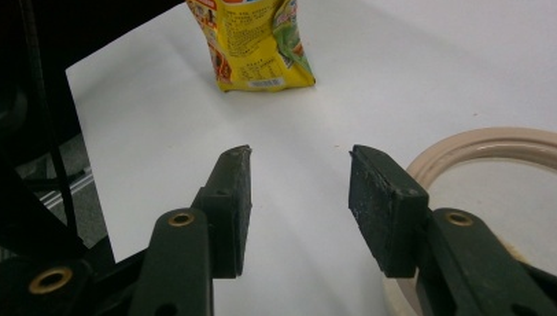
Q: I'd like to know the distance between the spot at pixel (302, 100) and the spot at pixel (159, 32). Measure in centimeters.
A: 25.4 cm
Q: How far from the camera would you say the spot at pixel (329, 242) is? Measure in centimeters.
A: 19.2 cm
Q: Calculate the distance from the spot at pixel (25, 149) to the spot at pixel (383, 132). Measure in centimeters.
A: 141.8 cm
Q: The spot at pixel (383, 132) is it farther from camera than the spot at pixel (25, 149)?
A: no
